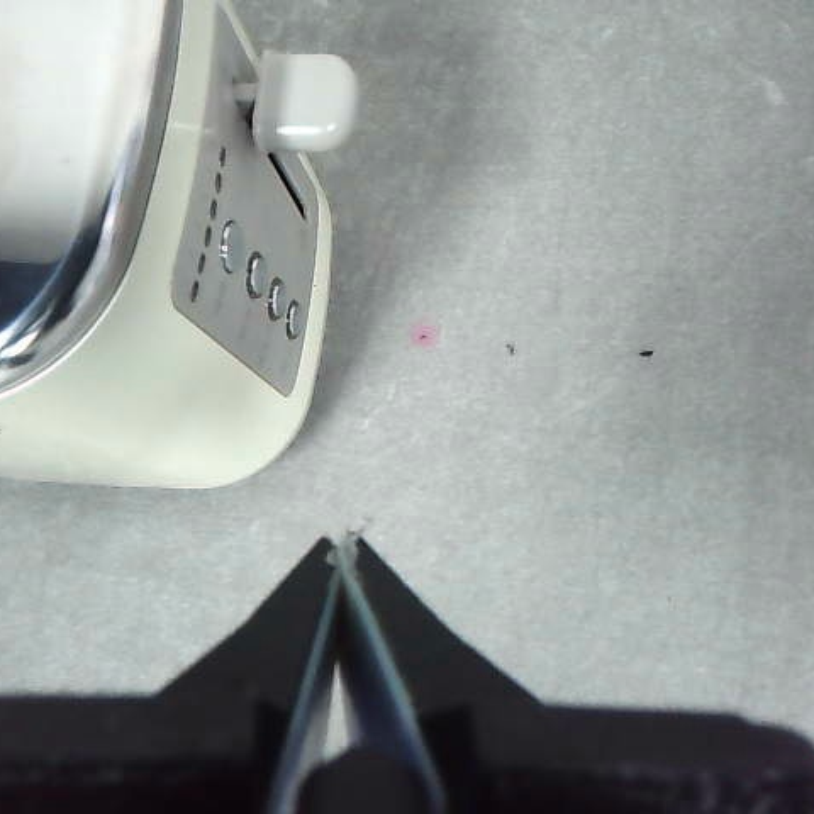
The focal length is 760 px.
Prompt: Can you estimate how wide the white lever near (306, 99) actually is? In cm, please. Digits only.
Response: 3.2

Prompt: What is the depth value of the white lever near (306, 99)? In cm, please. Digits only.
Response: 21.2

